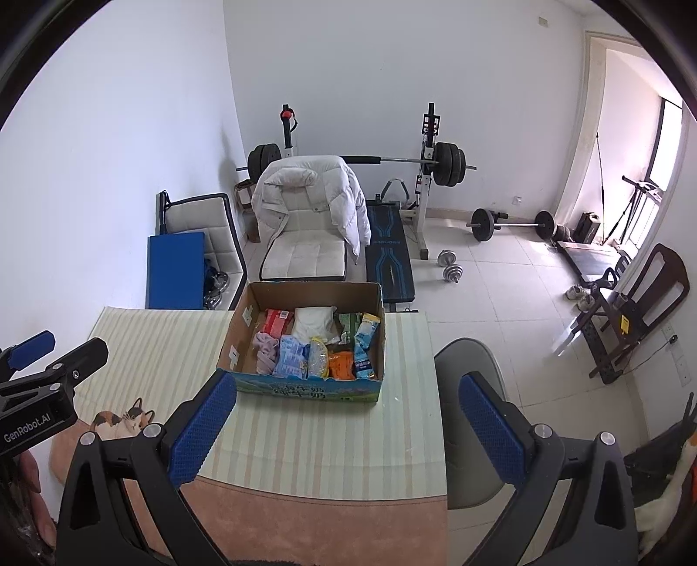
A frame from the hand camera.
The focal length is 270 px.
Prompt: Is the counter seen at (x=305, y=435) set back farther from the camera than the surface at (x=341, y=83)? Not visible? Then just say 'not visible'.
Response: no

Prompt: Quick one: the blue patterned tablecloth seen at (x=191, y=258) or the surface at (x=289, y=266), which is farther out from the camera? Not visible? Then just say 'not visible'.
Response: not visible

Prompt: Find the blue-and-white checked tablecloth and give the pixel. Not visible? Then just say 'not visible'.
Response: not visible

Prompt: Compute the norm of the vector from the surface at (x=152, y=346) to the surface at (x=457, y=165). A rough figure will do. Spell it out.
Response: one hundred eighty centimetres

